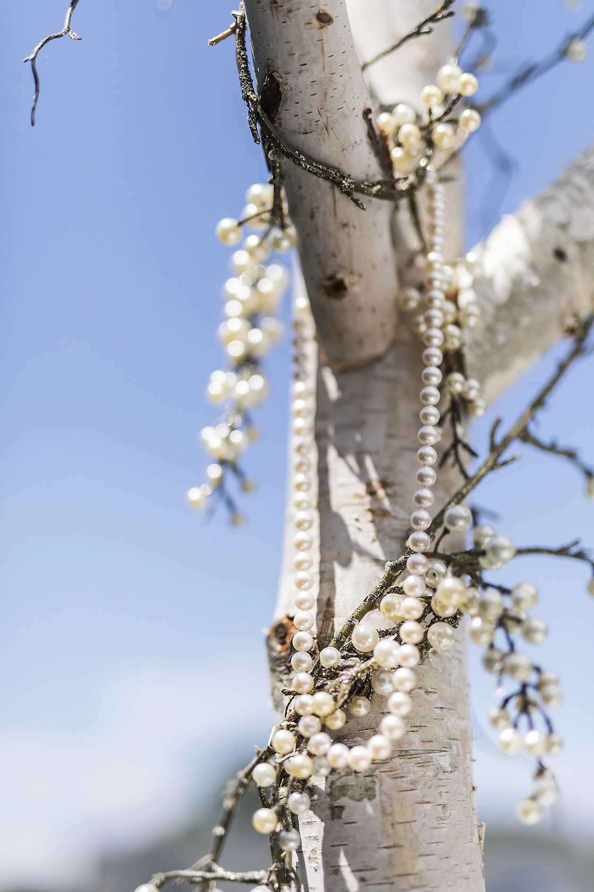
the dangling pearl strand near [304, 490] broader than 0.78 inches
No
